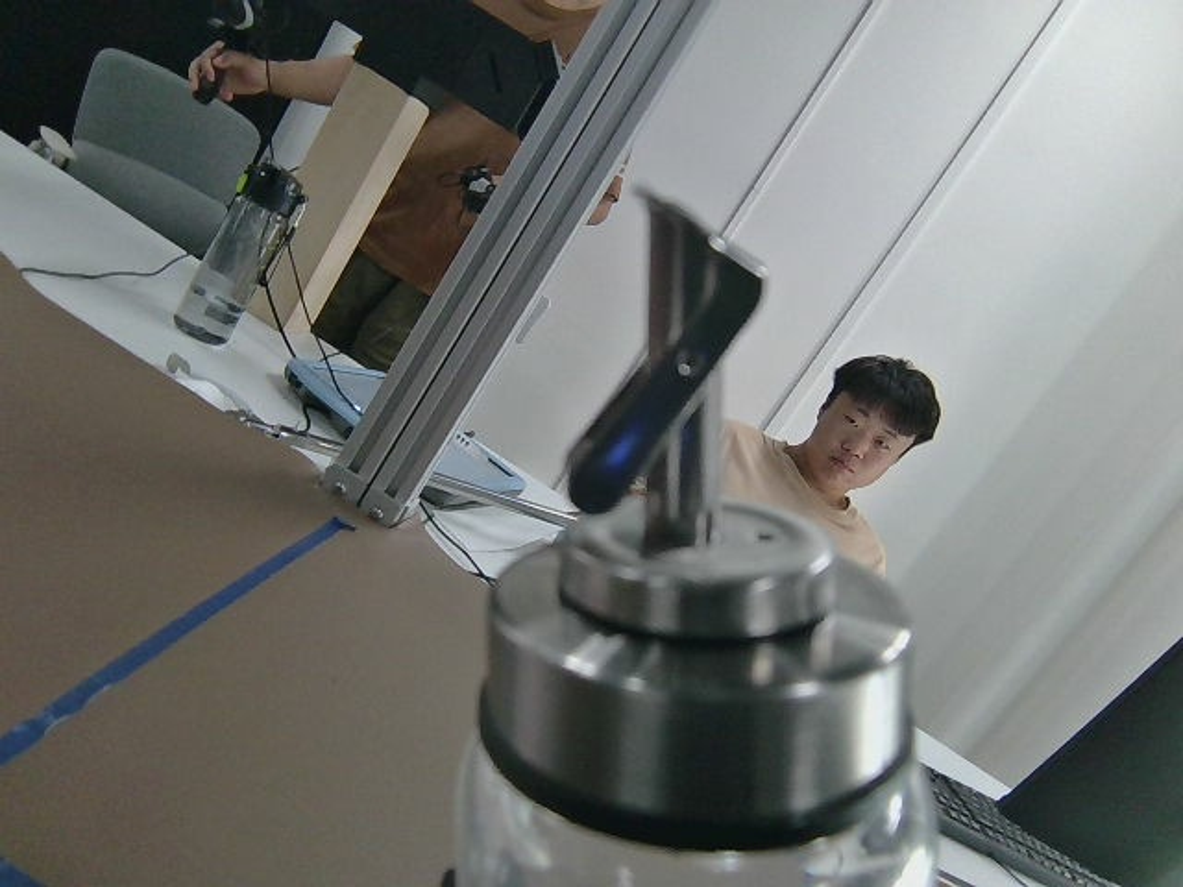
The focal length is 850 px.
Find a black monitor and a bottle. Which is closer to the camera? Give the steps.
Black monitor: at (1102, 799), depth ≈ 75.3 cm
Bottle: at (265, 213), depth ≈ 103.0 cm
Depths: 75.3 < 103.0
Closer to the camera: black monitor
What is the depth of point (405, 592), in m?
0.57
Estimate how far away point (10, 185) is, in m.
1.17
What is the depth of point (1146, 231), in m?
2.34
